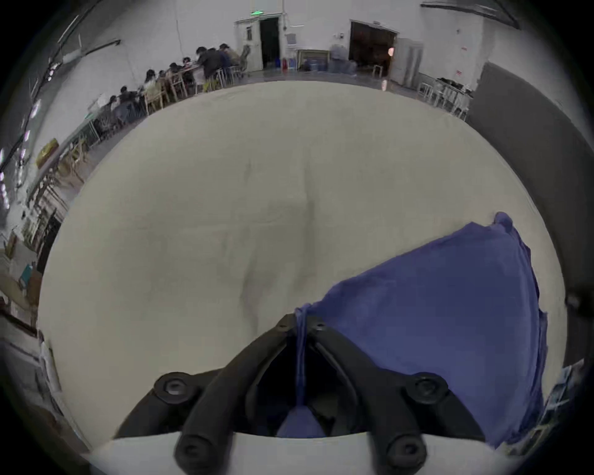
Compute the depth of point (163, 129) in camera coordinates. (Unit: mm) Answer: About 505 mm.
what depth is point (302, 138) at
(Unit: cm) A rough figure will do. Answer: About 45 cm.
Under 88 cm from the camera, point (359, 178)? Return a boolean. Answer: True
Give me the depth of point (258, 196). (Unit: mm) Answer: About 424 mm.
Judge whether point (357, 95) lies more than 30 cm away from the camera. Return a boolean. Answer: True
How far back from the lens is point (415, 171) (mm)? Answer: About 418 mm.
